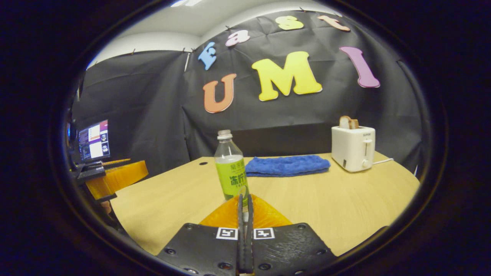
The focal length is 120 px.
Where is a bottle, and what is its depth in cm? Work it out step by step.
Location: (229, 156)
Edge pixels: (217, 173), (244, 169)
Size in the image = sqrt((244 - 217)^2 + (173 - 169)^2) = 27 px
Actual size ≈ 5.4 cm
Depth = focal length * actual size / size in the image = 120 * 5.4 / 27 = 24.0 cm
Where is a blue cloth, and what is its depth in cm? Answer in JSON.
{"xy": [294, 166], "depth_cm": 44.4}
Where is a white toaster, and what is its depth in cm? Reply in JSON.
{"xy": [348, 157], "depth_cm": 30.3}
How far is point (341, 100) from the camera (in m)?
0.428
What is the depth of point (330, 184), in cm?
28.6
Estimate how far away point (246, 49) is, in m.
0.657
